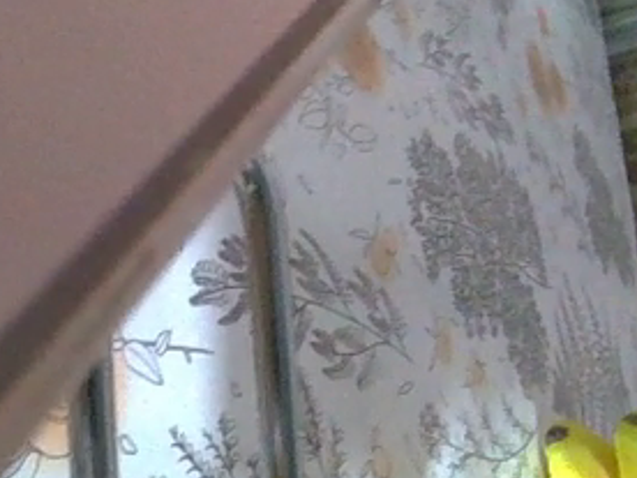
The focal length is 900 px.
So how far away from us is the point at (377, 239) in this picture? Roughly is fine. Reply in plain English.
The point at (377, 239) is at a depth of 27cm.

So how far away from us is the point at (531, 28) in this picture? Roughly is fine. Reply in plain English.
The point at (531, 28) is at a depth of 51cm.

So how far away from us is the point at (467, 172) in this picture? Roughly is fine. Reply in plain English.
The point at (467, 172) is at a depth of 36cm.

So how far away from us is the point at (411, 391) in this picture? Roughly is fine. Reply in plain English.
The point at (411, 391) is at a depth of 27cm.

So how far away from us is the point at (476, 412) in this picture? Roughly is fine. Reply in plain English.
The point at (476, 412) is at a depth of 31cm.

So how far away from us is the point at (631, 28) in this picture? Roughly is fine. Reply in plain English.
The point at (631, 28) is at a depth of 77cm.

